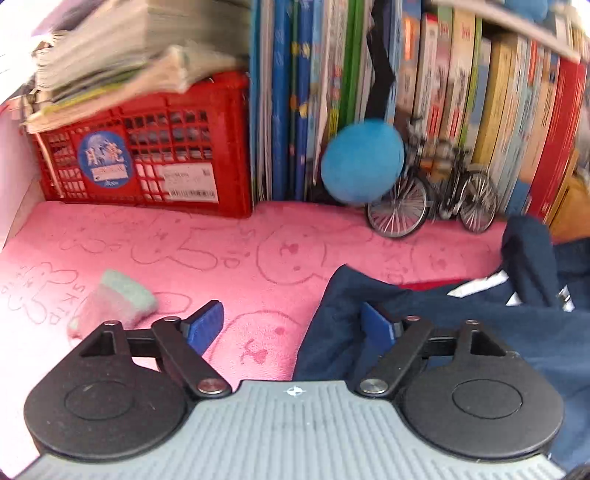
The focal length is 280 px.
the blue plush ball @ (363, 163) observed depth (centimetres) = 20.4
estimated depth of the small grey-pink sock @ (118, 299) (centimetres) = 16.6
distance from camera to the model bicycle @ (431, 198) (centimetres) = 22.8
sensor-to-surface at (280, 148) distance (centimetres) = 23.8
the surface at (411, 265) camera distance (centimetres) = 21.2
farther one between the pink blanket @ (221, 258) and the surface at (172, 211) = surface at (172, 211)
